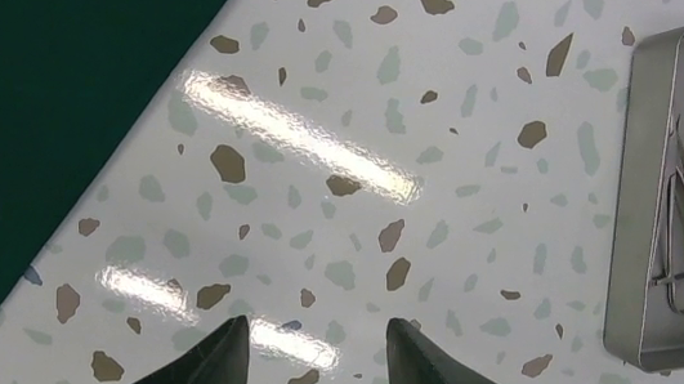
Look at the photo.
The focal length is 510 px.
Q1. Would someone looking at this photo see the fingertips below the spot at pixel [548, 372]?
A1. No.

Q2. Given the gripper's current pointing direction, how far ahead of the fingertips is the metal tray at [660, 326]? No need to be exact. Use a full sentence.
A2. In the pointing direction, the distance still to close between the jaws and the metal tray at [660, 326] is 0.11 m.

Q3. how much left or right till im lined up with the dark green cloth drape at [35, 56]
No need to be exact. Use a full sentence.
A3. Lining my fingers up with the dark green cloth drape at [35, 56] takes a sideways move of 0.13 m to the left.

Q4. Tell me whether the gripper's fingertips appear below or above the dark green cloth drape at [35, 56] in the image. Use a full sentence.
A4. The gripper's fingertips appear below the dark green cloth drape at [35, 56] in the image.

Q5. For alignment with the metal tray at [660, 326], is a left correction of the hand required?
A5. no

